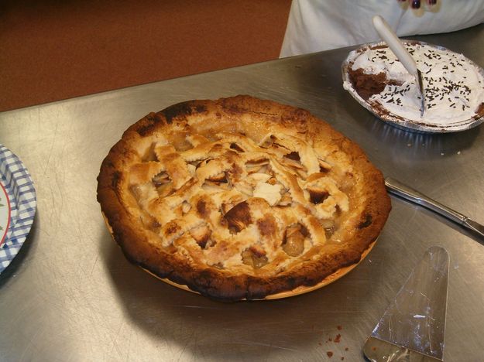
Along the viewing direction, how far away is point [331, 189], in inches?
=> About 28.5 inches
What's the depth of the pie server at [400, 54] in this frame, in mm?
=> About 818 millimeters
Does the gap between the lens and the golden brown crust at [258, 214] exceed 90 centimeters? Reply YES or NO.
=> NO
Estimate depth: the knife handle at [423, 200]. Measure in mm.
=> About 766 millimeters
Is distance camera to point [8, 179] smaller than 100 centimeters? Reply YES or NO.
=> YES
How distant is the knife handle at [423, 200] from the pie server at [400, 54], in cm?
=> About 15.8 centimeters
